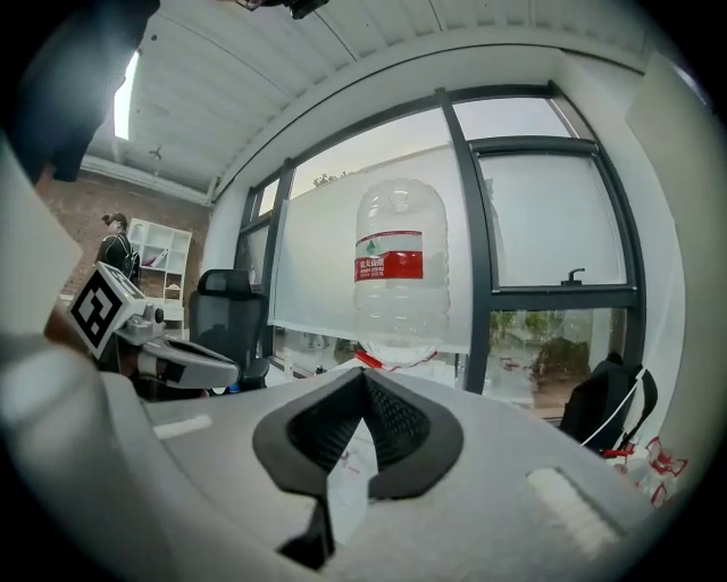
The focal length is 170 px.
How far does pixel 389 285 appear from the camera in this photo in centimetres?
32.2

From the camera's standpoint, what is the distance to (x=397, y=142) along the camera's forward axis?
3.376 feet

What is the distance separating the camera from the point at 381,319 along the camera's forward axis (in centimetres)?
33.1

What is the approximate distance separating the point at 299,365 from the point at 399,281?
1339 millimetres

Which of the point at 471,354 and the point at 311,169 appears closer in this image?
the point at 471,354

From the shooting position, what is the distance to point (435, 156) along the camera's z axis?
86.7 cm

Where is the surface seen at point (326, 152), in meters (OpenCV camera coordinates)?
(-0.367, -1.321, 1.411)

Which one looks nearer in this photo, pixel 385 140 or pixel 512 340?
pixel 512 340

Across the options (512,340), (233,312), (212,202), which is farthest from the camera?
(212,202)

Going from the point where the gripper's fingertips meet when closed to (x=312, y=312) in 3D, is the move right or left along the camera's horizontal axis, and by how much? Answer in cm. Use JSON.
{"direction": "left", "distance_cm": 37.7}

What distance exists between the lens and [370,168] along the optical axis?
1102 mm

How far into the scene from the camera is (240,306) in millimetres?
893

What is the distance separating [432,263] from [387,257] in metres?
0.090

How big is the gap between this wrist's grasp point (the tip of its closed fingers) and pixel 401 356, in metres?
0.257

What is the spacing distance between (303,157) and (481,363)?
2258 mm

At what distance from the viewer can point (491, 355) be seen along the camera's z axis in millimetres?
662

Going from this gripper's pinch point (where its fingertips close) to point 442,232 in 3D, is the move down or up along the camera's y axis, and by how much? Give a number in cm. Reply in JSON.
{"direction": "up", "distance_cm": 17.6}

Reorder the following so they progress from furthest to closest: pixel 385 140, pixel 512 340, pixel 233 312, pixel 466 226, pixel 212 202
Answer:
pixel 212 202, pixel 385 140, pixel 233 312, pixel 466 226, pixel 512 340

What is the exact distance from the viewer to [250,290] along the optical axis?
35.39 inches

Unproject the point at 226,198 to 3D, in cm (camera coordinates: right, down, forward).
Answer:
(-194.4, -126.6, 188.6)

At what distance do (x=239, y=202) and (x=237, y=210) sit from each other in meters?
0.125

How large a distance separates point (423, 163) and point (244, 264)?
2.210 metres

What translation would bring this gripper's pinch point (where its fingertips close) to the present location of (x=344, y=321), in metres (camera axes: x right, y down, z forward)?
(-0.119, 0.163, 0.991)

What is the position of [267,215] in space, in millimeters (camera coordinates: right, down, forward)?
(-1042, -782, 1634)

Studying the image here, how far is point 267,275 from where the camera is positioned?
148.8 centimetres

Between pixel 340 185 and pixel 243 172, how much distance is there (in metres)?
1.648
